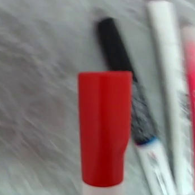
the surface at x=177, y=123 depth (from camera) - 15.0 cm
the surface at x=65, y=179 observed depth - 14.0 cm
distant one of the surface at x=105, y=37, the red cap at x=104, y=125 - the surface at x=105, y=37
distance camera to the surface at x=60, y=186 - 13.9 cm
